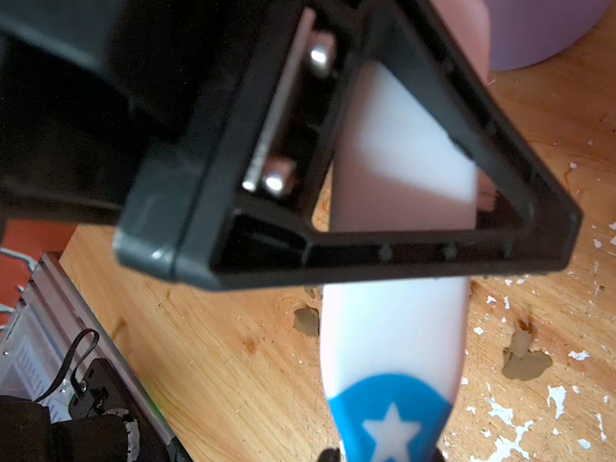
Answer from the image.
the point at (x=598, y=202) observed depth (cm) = 21.9
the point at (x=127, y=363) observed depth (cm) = 45.5
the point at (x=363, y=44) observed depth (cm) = 6.6
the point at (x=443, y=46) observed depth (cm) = 6.9
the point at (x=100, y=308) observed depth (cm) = 50.5
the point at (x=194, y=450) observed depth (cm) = 36.6
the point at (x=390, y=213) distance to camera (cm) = 7.8
